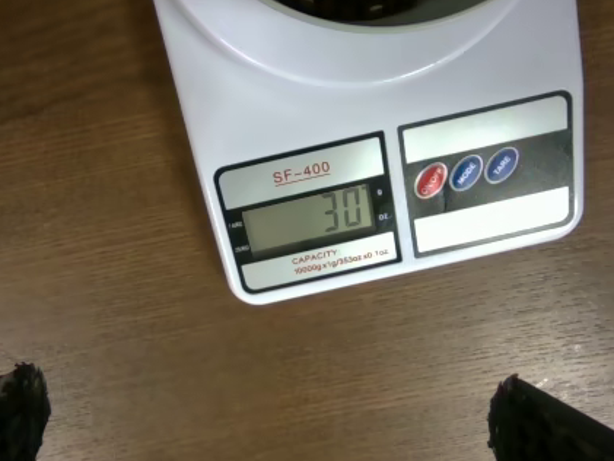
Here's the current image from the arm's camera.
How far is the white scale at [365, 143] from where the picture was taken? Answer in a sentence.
It's roughly 18.6 centimeters from the lens.

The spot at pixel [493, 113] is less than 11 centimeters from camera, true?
no

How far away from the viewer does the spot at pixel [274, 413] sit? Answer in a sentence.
That's 23.1 centimeters.

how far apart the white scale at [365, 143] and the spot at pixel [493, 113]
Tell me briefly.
Around 5.1 centimeters.

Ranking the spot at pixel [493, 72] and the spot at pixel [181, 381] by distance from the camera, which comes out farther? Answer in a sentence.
The spot at pixel [181, 381] is more distant.

